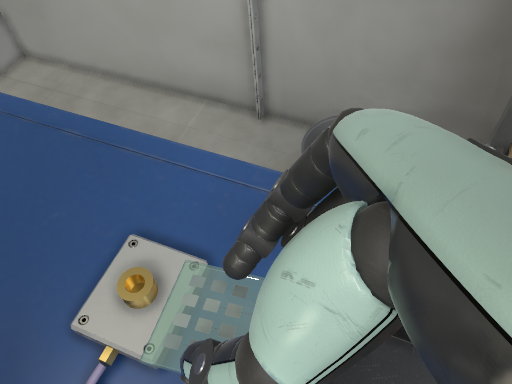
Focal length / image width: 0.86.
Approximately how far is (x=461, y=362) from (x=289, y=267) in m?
0.04

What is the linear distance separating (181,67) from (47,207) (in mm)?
1324

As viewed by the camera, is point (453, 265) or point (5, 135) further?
point (5, 135)

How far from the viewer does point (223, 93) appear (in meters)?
1.59

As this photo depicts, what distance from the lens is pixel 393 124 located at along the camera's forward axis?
0.11 m

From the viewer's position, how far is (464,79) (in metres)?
1.18

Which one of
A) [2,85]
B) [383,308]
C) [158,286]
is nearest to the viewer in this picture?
[383,308]

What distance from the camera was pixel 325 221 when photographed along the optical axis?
0.10 m

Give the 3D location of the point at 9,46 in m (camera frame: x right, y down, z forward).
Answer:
(-1.007, -0.594, 1.819)

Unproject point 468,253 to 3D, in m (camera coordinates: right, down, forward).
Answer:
(0.032, 0.009, 0.066)

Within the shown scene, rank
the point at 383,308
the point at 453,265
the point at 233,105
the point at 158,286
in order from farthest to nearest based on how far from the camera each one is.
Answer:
1. the point at 233,105
2. the point at 158,286
3. the point at 383,308
4. the point at 453,265

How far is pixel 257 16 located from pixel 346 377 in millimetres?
1103

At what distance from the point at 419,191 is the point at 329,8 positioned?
1.21 m

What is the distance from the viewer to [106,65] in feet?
5.70

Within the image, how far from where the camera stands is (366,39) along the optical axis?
1.20 m

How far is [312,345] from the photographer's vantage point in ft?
0.31

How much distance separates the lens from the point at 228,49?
4.675 ft

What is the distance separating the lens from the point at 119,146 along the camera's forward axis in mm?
370

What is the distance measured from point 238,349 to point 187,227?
205 millimetres

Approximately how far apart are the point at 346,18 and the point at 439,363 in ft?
4.04

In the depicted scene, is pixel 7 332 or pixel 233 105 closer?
pixel 7 332

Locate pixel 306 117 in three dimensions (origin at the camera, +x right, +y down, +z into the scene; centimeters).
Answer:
(17.3, -25.5, 152.3)

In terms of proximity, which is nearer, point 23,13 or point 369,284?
point 369,284
